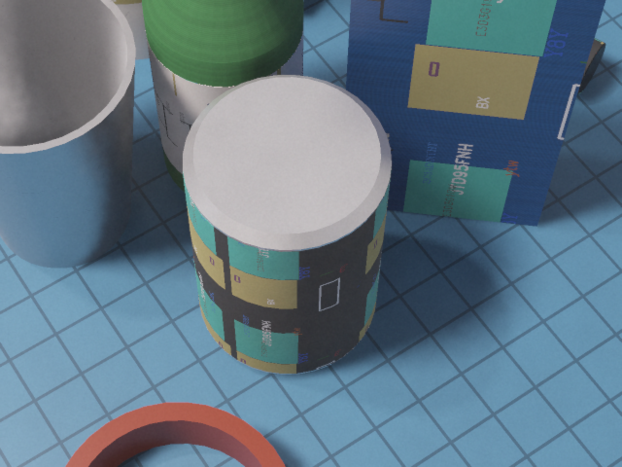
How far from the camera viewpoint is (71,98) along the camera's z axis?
577 millimetres

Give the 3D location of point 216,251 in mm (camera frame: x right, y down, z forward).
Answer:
(-34, 6, 486)

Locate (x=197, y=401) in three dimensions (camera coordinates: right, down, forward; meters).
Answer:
(-0.046, 0.068, 0.552)

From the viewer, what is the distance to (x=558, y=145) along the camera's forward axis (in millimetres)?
540

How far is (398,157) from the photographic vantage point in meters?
0.561

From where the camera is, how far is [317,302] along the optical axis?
0.502 meters

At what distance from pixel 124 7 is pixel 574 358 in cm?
24.7

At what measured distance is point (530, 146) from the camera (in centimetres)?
54.3

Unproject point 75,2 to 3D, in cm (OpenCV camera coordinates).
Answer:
(-9.1, -8.9, 52.9)

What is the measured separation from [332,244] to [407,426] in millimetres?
111

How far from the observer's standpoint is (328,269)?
48.4 cm

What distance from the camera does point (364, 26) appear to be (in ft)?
1.613

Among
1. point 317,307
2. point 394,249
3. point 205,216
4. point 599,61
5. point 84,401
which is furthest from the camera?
point 599,61

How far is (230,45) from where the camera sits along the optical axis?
506 millimetres

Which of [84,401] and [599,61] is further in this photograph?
[599,61]

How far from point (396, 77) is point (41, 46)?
0.147 metres

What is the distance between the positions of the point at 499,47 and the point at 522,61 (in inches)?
0.46

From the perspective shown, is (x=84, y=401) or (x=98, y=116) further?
(x=84, y=401)

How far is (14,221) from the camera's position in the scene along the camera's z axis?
0.541 m

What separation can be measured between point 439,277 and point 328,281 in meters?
0.102

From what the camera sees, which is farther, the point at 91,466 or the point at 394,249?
the point at 394,249

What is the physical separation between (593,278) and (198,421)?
0.181 m

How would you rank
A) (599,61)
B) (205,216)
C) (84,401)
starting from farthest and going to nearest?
(599,61) > (84,401) > (205,216)
